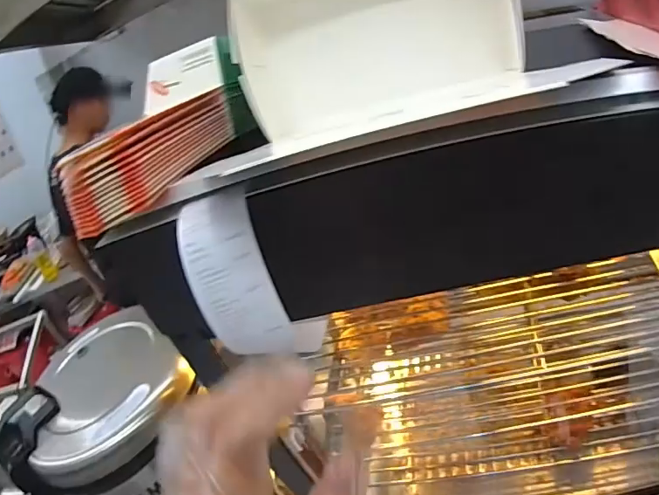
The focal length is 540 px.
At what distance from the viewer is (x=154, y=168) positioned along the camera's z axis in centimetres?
37.5

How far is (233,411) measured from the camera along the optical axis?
21.4 centimetres

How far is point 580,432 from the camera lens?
62.2 cm

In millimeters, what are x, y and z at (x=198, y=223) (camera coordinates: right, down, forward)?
(-92, -18, 366)

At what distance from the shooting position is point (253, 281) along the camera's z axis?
35.6 centimetres

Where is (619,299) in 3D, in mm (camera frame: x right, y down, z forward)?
(350, 60, 581)

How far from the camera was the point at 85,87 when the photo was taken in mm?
1712

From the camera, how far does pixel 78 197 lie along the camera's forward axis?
1.244 ft

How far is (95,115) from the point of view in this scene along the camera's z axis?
5.956ft

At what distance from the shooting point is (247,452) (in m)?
0.212

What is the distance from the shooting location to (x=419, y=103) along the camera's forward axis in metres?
0.340
